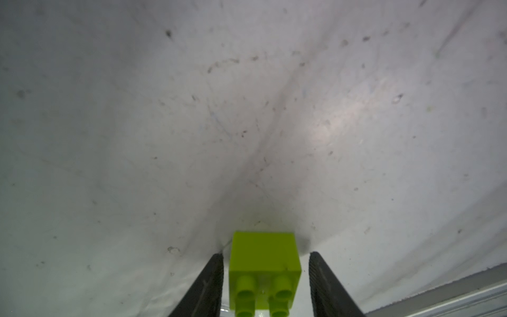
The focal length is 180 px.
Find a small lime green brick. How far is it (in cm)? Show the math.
Position in the image: (264, 266)
Opposite edges: (229, 274), (300, 274)
Apparent span = 300 − 229 = 71 px
True span ≈ 3.0 cm
Depth = focal length × true span ÷ apparent span = 180 × 3.0 ÷ 71 = 7.6 cm
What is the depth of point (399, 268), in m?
0.111
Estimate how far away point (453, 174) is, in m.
0.078
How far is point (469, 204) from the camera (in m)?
0.088
